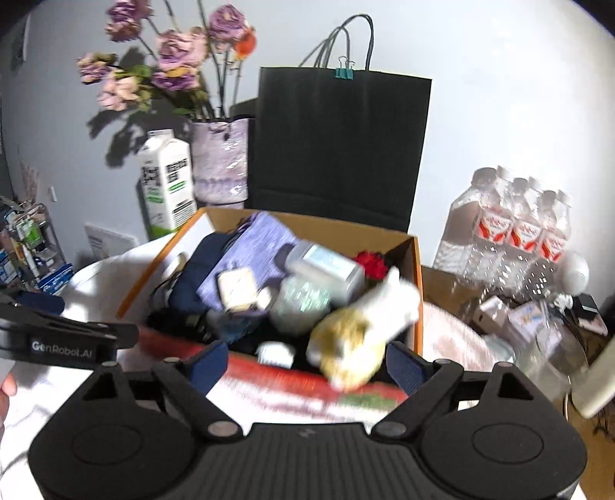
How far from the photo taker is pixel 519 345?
0.275 metres

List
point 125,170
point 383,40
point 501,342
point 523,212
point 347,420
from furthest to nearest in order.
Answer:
1. point 125,170
2. point 523,212
3. point 383,40
4. point 501,342
5. point 347,420

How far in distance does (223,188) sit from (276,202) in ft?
0.327

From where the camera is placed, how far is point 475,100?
0.329 m

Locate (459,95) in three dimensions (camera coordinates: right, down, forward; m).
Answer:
(0.235, -0.283, 0.336)

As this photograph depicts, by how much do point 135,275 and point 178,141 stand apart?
0.818 feet

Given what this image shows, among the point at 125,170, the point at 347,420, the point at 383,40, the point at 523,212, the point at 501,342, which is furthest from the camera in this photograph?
the point at 125,170

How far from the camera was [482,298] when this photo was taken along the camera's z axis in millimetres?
453

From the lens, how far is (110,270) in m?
0.352

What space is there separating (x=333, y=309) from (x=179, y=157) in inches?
15.08

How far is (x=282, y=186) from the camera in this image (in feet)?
1.407

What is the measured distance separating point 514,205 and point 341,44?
1.290 ft

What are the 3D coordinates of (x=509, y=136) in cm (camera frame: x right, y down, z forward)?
(32.1, -22.6, 33.5)

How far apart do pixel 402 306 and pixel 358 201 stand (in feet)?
0.637

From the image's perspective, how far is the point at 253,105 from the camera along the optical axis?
1.551 feet

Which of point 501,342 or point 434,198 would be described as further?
point 434,198

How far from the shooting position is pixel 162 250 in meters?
0.347

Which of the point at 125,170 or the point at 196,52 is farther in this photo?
the point at 125,170

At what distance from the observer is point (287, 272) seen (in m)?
0.325

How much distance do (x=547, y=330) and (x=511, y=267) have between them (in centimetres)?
23.8

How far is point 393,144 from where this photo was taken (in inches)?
13.04

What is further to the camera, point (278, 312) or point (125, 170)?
point (125, 170)

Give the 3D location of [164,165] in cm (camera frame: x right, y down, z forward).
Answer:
(-24.8, -19.2, 41.9)
